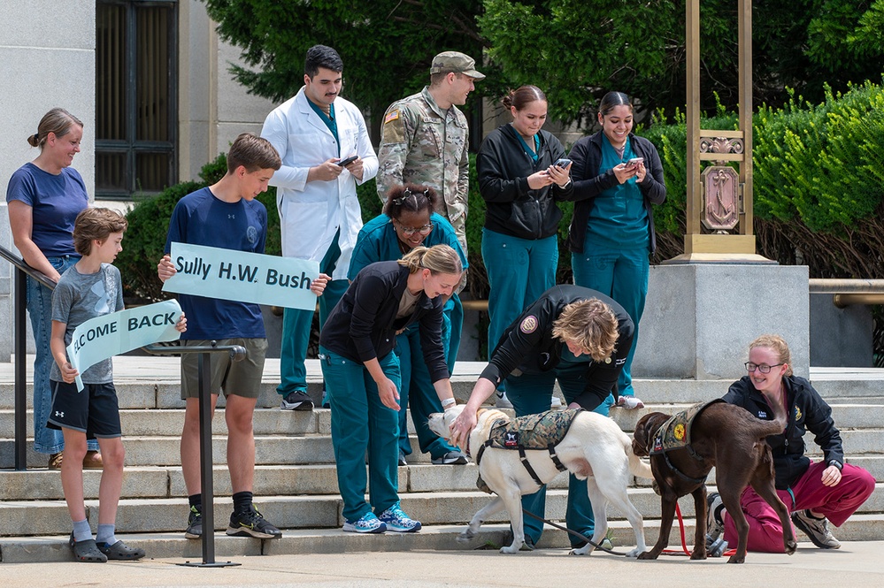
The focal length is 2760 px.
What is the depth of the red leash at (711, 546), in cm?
1441.4
